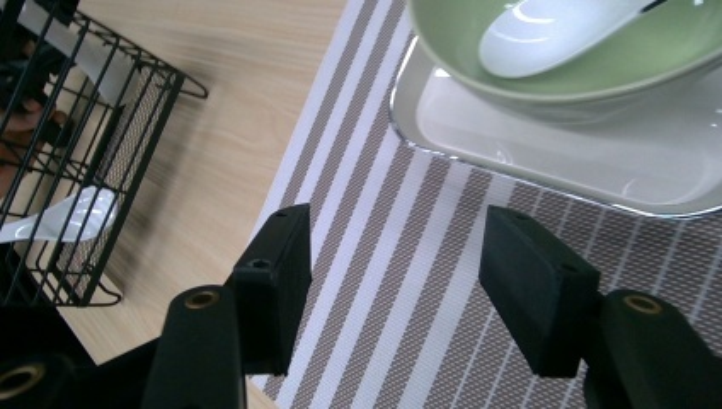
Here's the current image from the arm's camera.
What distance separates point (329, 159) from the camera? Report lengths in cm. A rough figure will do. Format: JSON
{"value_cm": 23}
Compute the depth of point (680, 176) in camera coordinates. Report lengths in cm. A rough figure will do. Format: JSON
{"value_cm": 14}
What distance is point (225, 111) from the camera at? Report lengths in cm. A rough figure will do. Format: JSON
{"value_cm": 30}
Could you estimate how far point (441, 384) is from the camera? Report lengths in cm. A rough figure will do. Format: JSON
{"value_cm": 17}
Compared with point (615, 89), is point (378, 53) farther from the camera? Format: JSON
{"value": true}
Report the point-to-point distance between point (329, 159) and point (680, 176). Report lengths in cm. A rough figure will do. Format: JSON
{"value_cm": 17}
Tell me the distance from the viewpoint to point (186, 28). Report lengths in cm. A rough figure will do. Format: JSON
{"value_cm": 36}
